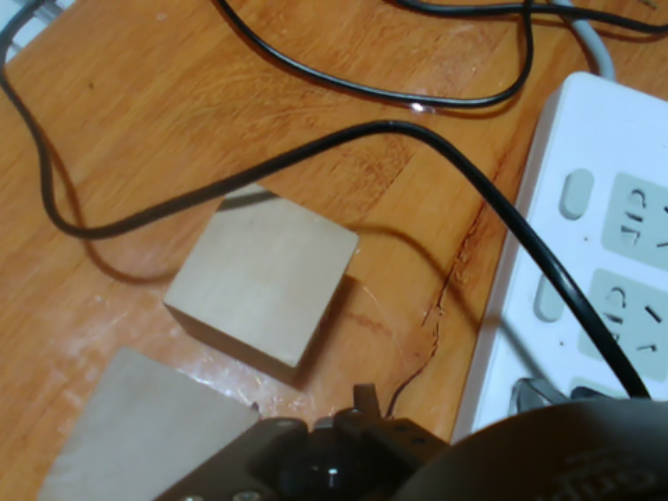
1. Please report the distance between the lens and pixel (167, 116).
27.6 centimetres
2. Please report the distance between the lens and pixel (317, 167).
27.5 centimetres
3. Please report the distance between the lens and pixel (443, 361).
25.3 centimetres
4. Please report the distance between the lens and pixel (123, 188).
26.4 centimetres
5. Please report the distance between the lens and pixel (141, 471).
18.3 centimetres
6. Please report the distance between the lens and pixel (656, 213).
24.7 centimetres
